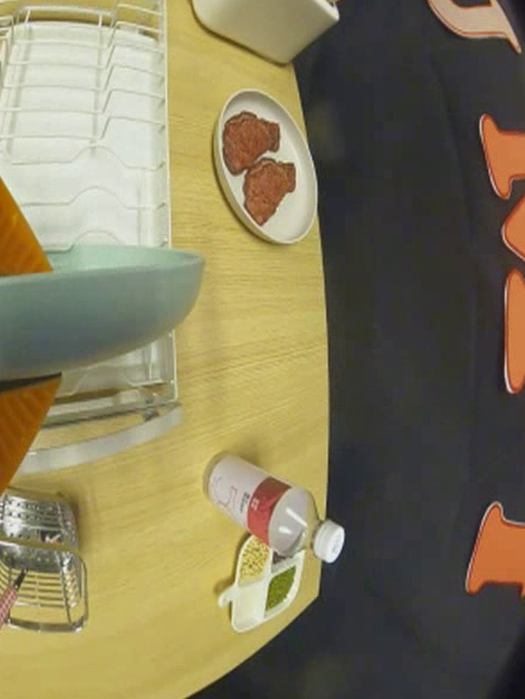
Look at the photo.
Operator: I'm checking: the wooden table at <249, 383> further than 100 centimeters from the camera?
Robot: Nope.
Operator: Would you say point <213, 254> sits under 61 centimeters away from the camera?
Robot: Yep.
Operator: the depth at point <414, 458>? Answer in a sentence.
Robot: The distance between the camera and point <414, 458> comes out to 51.3 centimeters.
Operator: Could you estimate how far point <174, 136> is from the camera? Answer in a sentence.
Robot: From the viewpoint of this photo, point <174, 136> is 37.2 centimeters away.
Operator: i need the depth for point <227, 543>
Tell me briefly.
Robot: Along the camera's viewing axis, point <227, 543> is 45.7 centimeters out.
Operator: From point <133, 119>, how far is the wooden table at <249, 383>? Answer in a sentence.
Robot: The segment joining point <133, 119> and the wooden table at <249, 383> has a length of 30.9 centimeters.
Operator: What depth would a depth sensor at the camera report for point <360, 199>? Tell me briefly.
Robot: Point <360, 199> is at a depth of 54.2 centimeters.
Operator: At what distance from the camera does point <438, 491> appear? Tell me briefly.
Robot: The range from the camera to point <438, 491> is 48.2 centimeters.
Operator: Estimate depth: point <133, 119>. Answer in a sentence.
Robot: The estimated depth of point <133, 119> from the camera is 33.1 centimeters.
